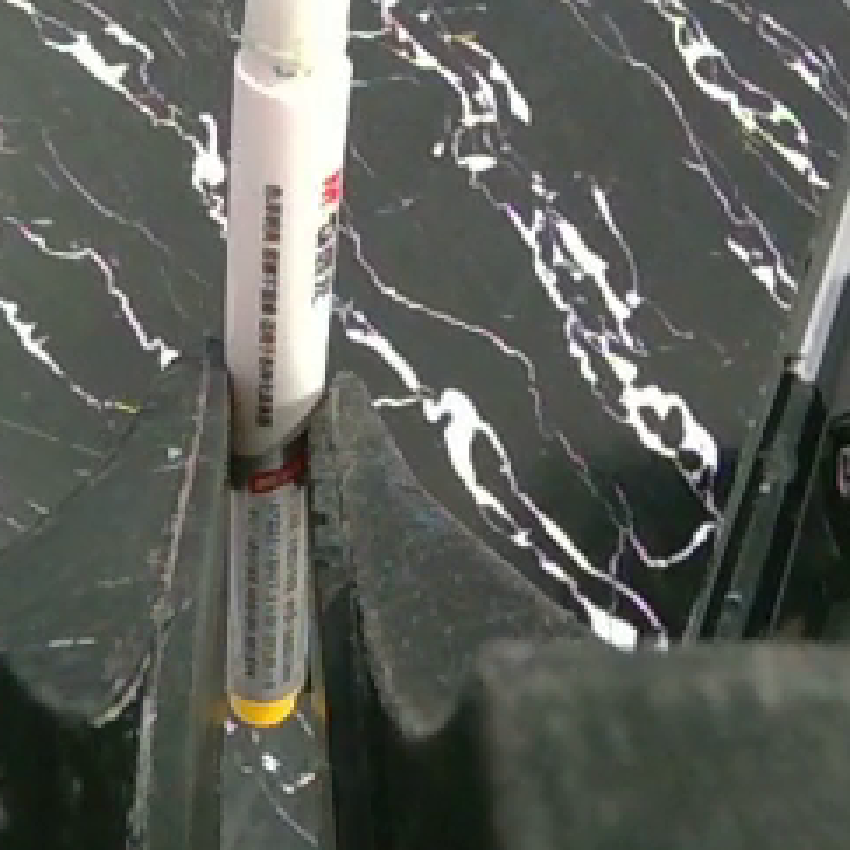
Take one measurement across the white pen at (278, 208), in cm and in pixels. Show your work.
True span ≈ 1.0 cm
Opposite edges: (227, 204), (339, 213)
Apparent span = √((339 − 227)² + (213 − 204)²) = 112 px
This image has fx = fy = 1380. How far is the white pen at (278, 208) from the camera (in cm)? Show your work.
Distance = focal length × true span / apparent span = 1380 × 1.0 / 112 = 12.3 cm
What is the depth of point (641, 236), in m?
0.46
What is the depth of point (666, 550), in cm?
40.9
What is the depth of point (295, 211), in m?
0.12
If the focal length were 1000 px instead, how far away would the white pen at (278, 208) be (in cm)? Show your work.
Distance = focal length × true span / apparent span = 1000 × 1.0 / 112 = 8.9 cm
